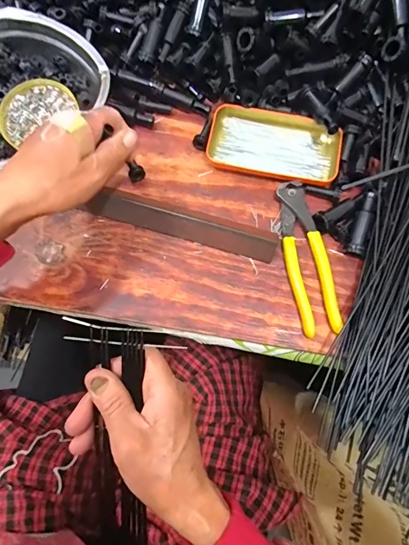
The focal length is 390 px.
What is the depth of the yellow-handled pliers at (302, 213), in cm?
40.1
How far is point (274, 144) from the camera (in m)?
0.418
